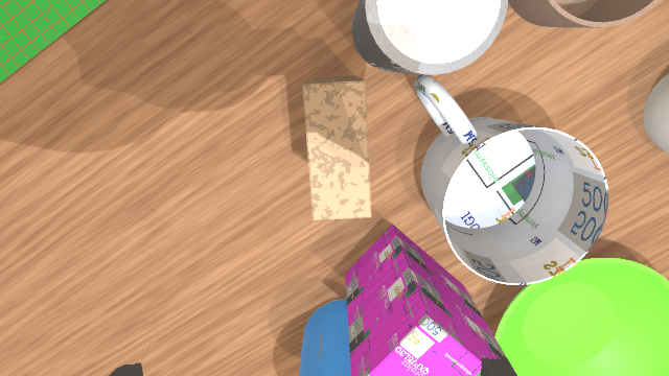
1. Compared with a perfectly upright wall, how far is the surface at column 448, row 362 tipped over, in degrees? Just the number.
90
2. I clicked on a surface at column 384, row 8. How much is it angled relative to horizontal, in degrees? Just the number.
0
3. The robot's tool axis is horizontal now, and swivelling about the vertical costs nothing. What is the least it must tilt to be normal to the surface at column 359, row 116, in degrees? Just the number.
90
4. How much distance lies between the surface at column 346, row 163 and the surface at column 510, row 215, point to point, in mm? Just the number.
170
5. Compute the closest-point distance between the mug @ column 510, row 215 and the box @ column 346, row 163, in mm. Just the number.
32
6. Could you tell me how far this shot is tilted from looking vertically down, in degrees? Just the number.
15
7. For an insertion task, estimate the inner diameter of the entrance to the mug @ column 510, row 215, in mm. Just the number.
84
